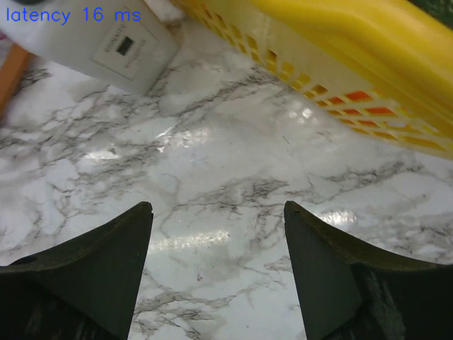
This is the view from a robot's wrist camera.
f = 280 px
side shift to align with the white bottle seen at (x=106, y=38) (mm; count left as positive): 80
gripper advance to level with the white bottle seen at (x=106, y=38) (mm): 119
